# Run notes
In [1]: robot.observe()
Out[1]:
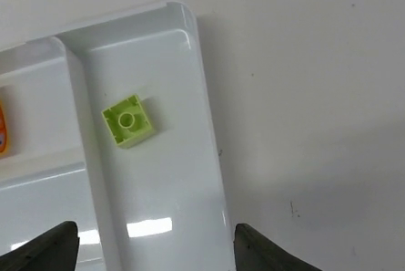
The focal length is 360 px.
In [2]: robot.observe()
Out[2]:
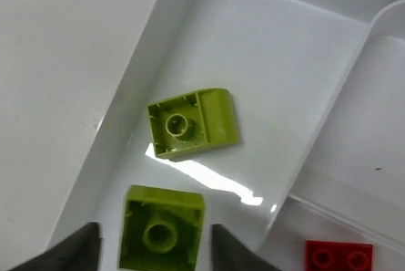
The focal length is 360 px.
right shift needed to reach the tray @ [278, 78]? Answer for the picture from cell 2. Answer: Yes
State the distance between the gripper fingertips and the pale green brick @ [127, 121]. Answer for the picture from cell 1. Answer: 158 mm, roughly.
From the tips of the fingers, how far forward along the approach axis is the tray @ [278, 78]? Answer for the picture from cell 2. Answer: Approximately 101 mm.
